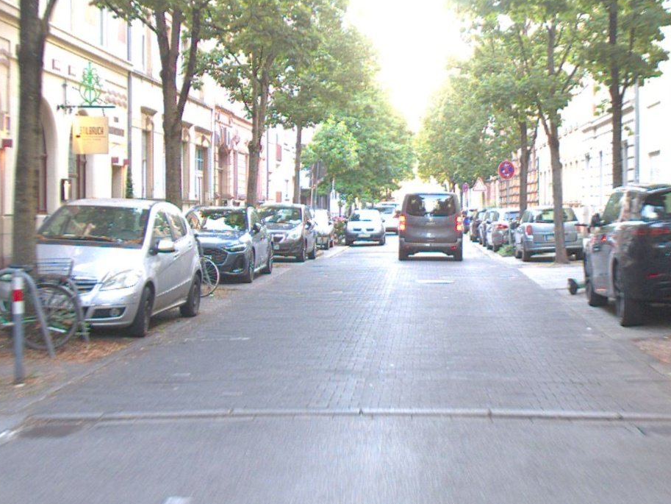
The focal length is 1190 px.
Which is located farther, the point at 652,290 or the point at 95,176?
the point at 95,176

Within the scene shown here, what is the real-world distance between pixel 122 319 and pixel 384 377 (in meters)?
4.28

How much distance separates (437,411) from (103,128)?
18.9m

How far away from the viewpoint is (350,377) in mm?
11286

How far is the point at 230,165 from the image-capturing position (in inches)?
1909

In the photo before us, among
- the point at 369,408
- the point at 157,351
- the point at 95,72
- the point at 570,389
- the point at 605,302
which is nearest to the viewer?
the point at 369,408

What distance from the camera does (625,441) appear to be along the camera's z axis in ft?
27.1

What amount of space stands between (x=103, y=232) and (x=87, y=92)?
1391 cm

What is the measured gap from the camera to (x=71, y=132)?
89.5 ft

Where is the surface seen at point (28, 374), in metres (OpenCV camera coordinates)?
(-2.80, 1.06, 11.14)

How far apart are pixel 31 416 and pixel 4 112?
1439 centimetres

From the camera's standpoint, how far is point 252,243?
942 inches

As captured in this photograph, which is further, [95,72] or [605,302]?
[95,72]

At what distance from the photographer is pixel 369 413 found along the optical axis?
9.41 meters

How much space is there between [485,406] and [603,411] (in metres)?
0.95

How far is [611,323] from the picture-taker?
15908 mm

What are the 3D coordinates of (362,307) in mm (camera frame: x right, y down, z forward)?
(426, 815, 18367)

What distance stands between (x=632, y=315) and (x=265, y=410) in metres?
7.03

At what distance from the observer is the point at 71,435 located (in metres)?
9.08

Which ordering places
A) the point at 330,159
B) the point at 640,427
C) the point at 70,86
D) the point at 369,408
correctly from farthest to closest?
the point at 330,159
the point at 70,86
the point at 369,408
the point at 640,427

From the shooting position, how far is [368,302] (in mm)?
19283

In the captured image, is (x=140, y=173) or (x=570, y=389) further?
(x=140, y=173)

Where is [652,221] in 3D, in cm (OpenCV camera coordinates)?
(393, -35, 1446)
